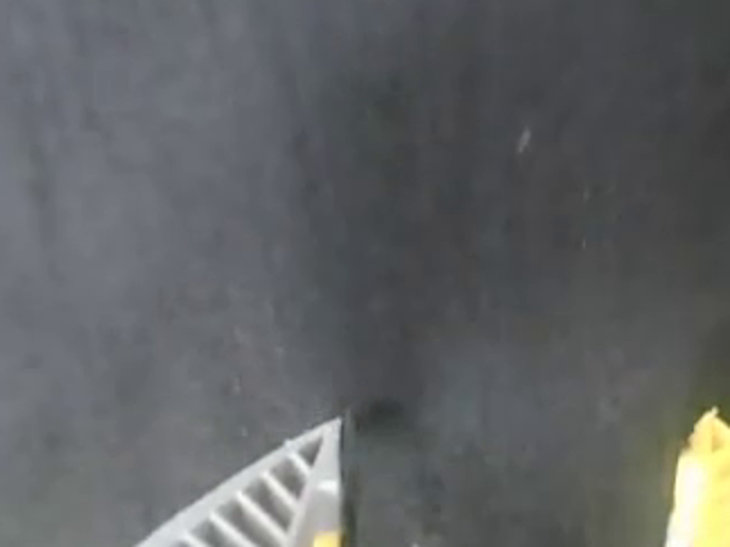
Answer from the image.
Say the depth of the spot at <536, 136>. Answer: approximately 0.107 m
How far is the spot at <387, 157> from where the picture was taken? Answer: approximately 0.109 m
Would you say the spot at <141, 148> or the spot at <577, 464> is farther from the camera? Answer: the spot at <577, 464>
